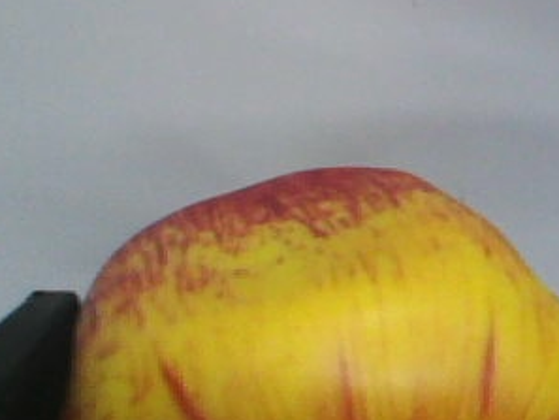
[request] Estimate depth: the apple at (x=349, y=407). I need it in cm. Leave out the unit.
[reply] 8.6
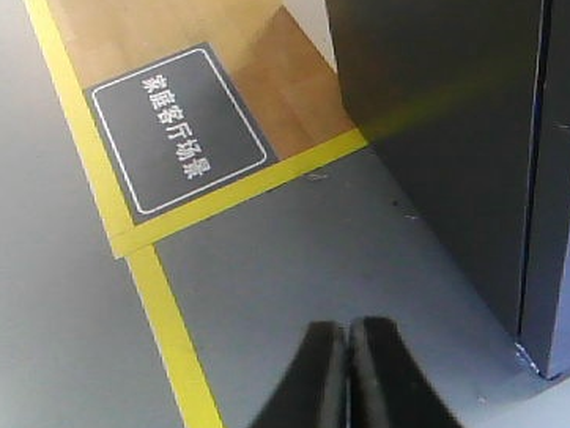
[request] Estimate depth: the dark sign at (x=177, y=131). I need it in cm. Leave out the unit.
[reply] 152.5
